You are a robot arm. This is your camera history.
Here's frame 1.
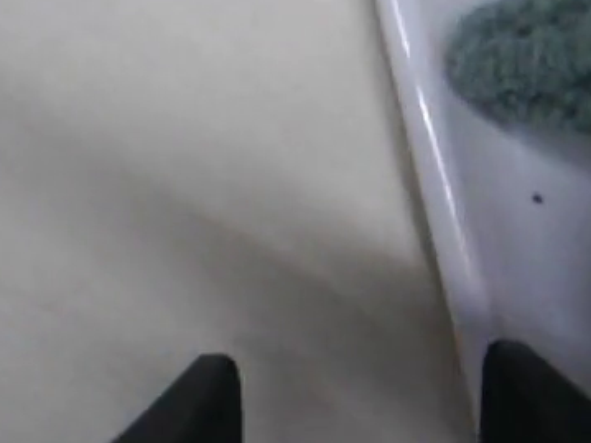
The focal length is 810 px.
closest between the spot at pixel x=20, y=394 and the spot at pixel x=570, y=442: the spot at pixel x=570, y=442
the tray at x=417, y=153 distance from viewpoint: 15 cm
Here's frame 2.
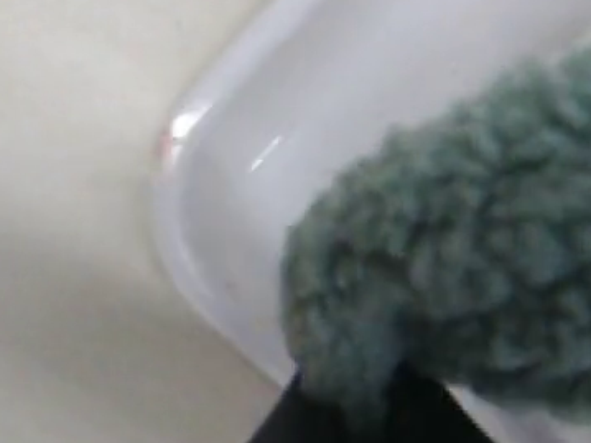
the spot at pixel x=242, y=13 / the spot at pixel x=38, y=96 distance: 4 cm
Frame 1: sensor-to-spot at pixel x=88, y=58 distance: 15 cm
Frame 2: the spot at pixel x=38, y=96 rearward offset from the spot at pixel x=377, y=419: 6 cm
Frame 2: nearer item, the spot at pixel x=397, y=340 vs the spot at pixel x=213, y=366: the spot at pixel x=397, y=340
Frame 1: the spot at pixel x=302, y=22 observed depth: 15 cm
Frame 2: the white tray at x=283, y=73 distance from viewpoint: 17 cm
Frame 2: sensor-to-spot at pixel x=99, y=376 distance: 16 cm
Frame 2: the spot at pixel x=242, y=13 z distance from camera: 17 cm
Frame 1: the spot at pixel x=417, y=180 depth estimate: 15 cm
